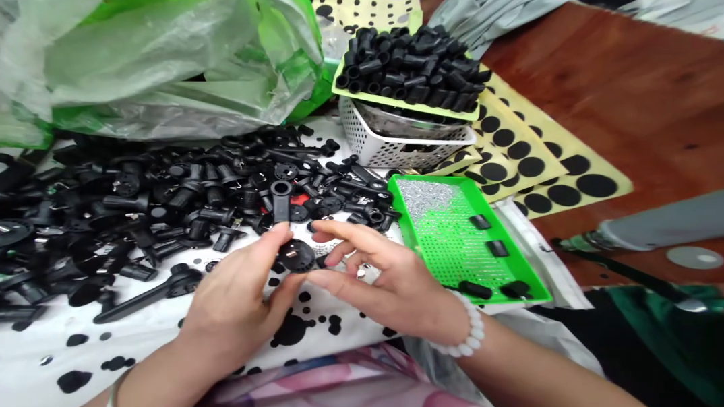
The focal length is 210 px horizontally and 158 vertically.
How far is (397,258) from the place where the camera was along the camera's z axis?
6.07 inches

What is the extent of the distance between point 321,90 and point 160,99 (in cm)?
26.6

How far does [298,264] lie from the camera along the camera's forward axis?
179mm

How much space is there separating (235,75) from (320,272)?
0.38 meters

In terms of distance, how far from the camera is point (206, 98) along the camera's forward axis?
0.907 feet

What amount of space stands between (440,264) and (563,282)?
0.528 feet

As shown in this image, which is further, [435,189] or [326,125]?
[326,125]

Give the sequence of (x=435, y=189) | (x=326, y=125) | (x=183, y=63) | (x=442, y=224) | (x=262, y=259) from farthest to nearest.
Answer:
(x=326, y=125) → (x=435, y=189) → (x=442, y=224) → (x=183, y=63) → (x=262, y=259)

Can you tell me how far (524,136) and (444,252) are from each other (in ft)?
0.81

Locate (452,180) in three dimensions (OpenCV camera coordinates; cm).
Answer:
(15.7, -5.5, 41.9)

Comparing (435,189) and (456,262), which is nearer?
(456,262)

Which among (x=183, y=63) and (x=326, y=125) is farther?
(x=326, y=125)

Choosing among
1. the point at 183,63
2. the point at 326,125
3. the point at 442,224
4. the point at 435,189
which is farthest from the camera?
the point at 326,125

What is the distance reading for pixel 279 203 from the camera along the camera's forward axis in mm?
273

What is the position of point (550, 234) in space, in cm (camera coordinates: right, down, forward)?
(25.6, 5.8, 35.3)

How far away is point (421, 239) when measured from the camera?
1.078 ft

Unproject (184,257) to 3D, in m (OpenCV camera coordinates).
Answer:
(-0.211, 0.087, 0.215)

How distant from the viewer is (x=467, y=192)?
16.27 inches

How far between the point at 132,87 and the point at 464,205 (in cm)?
48.7

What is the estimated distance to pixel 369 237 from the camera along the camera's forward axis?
0.530ft

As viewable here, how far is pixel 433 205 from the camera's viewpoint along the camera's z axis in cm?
37.5

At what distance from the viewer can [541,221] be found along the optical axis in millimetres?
364

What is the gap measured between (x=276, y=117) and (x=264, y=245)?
299mm
